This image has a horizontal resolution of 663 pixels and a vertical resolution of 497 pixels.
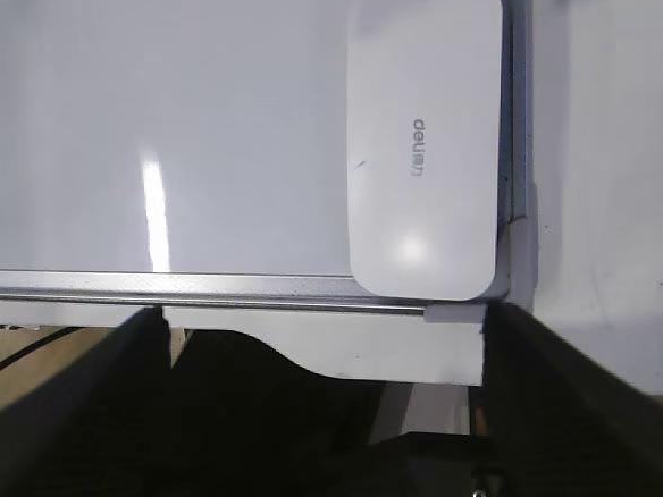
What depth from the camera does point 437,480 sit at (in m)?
0.300

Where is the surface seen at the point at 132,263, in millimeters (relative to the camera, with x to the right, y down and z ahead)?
(-122, 9, 341)

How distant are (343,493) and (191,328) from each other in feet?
0.435

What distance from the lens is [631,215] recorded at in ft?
0.884

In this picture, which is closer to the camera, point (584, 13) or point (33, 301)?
point (584, 13)

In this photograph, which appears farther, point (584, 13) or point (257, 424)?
point (257, 424)

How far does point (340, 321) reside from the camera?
317 millimetres

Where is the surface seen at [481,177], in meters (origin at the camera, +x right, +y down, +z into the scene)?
(0.067, -0.031, 0.246)

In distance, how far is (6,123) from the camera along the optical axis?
1.128ft

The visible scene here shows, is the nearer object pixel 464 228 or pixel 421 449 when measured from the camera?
pixel 464 228

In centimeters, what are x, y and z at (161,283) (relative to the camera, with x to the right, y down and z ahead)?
(-10.3, 2.1, 33.8)

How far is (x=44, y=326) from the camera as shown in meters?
0.368

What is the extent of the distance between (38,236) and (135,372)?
0.297 metres

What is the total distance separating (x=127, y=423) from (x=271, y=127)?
225 mm

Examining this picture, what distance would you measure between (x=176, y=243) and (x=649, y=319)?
25.6 cm

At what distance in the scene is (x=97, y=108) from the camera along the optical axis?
1.070ft

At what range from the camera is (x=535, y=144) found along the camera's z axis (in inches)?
10.72

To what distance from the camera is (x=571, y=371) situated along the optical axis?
90 mm

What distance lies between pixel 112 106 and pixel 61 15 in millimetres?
60

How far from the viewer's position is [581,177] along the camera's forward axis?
271 millimetres

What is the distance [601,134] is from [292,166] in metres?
0.155
